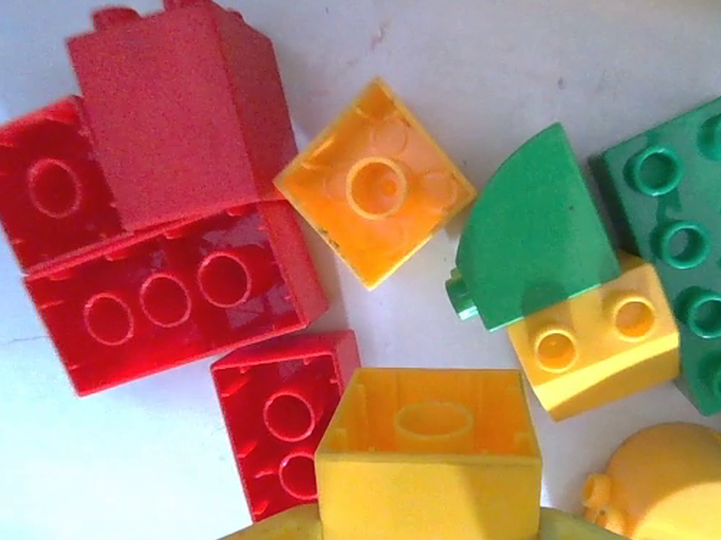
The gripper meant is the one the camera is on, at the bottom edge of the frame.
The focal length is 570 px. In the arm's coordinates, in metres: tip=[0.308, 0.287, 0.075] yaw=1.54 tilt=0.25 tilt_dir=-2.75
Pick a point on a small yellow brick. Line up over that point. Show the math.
Small yellow brick: at (427, 466)
Spot straight below the gripper: (432, 537)
Error right in the image ≈ 0.000 m
Error up in the image ≈ 0.019 m
Image right, in the arm's axes = (cos(yaw), sin(yaw)) = (cos(1.54), sin(1.54)) = (0.031, 1.000)
Image up, in the arm's axes = (-sin(yaw), cos(yaw)) = (-1.000, 0.031)
Move = error right × image right + error up × image up = 0.000 × (0.031, 1.000) + 0.019 × (-1.000, 0.031) = (-0.019, 0.001) m
New position = tip + move = (0.308, 0.287) + (-0.019, 0.001) = (0.289, 0.288) m
Distance to move = √((-0.019)² + 0.001²) = 0.019 m
Lined up already (within 0.02 m)? 0.019 < 0.02, so yes
